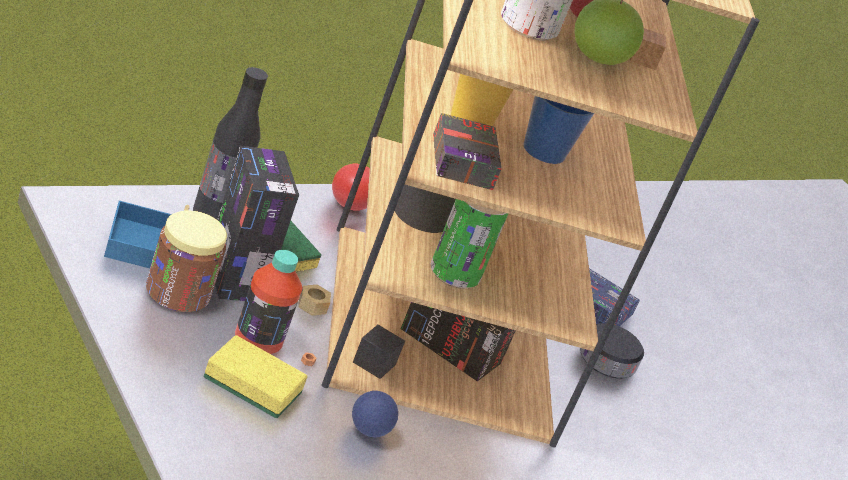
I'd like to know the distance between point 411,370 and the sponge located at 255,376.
0.24 m.
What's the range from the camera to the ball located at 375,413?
2.07 m.
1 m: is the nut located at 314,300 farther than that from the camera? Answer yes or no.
Yes.
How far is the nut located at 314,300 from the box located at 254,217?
0.16 m.
